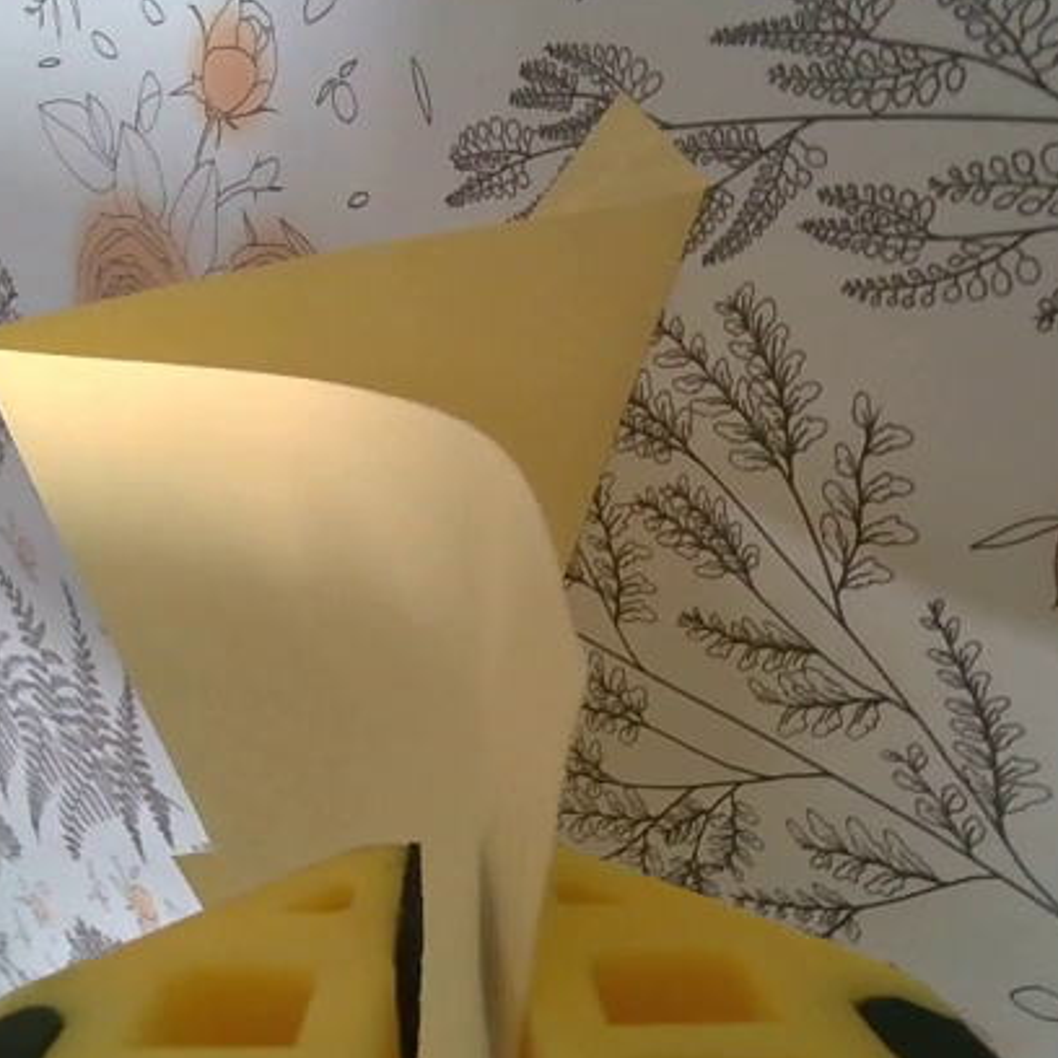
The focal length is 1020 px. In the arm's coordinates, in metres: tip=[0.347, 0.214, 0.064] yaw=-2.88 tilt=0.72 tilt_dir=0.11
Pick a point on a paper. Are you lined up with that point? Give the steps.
Paper: pixel (333, 556)
Spot straight below the gripper: (715, 672)
Offset right in the picture ≈ -0.033 m
Offset up in the picture ≈ 0.019 m
Picture right, in the arm's axes = (cos(yaw), sin(yaw)) = (cos(-2.88), sin(-2.88)) = (-0.966, -0.259)
Picture up, in the arm's axes = (-sin(yaw), cos(yaw)) = (0.259, -0.966)
Move = offset right * picture right + offset up * picture up = -0.033 * (-0.966, -0.259) + 0.019 * (0.259, -0.966) = (0.037, -0.010) m
Goal = tip + move = (0.347, 0.214) + (0.037, -0.010) = (0.384, 0.204) m
Distance to move = sqrt(0.037^2 + (-0.010)^2) = 0.038 m
Lined up (within 0.02 m)? 0.038 >= 0.02, so no
